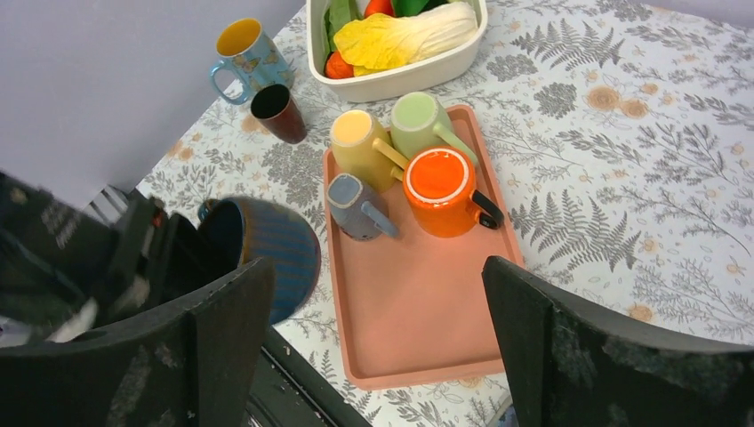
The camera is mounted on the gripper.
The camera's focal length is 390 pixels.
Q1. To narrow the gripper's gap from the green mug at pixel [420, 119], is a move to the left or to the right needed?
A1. Right

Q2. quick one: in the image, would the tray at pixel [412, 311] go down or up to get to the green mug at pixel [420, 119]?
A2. Up

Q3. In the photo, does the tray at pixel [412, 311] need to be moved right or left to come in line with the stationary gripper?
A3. Left

